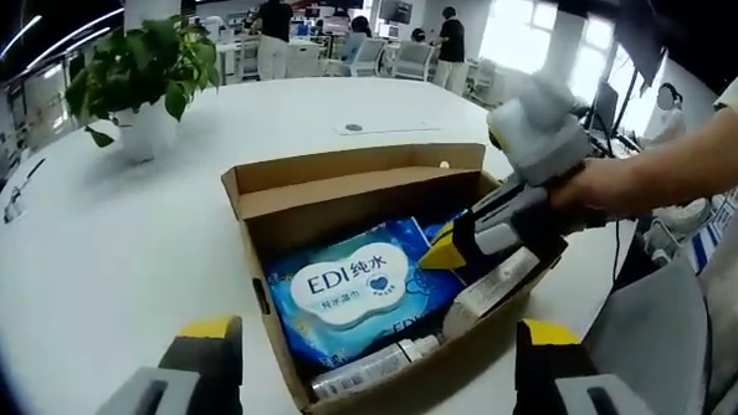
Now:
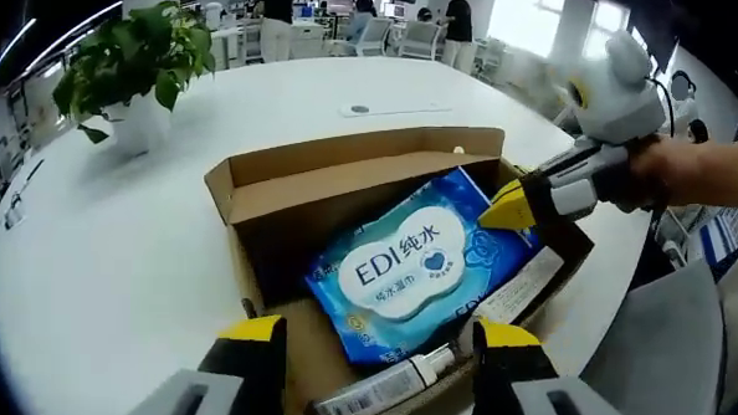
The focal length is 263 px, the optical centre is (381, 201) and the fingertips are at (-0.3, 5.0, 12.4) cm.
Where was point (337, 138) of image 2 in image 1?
[333, 153]
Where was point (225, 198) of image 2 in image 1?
[235, 199]
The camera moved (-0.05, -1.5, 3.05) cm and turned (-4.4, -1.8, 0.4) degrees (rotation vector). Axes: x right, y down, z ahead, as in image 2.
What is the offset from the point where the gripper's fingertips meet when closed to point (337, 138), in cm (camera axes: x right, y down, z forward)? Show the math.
Match in image 1: (333, 153)
Lens distortion: small
Without the rotation = (333, 153) rotated by (4.4, 1.8, -0.4) degrees = (340, 132)
Shift in y = 132 - 138 = -6 px, too small to triangulate
Estimated depth ≈ 34.1 cm
Right of the camera ≈ -5.9 cm
Down from the camera ≈ -8.4 cm
Offset = (right, down, depth) - fingertips = (-5.9, -8.4, 34.1) - (-0.3, 5.0, 12.4) = (-5.6, -13.4, 21.7) cm
Would closing now pinch that exact spot? no
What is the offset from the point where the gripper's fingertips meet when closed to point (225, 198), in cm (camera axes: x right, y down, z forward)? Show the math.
Match in image 1: (235, 199)
Lens distortion: too large to triangulate
Estimated depth ≈ 19.5 cm
Right of the camera ≈ -13.3 cm
Down from the camera ≈ -0.3 cm
Offset = (right, down, depth) - fingertips = (-13.3, -0.3, 19.5) - (-0.3, 5.0, 12.4) = (-13.0, -5.3, 7.1) cm
Would closing now pinch that exact spot? no
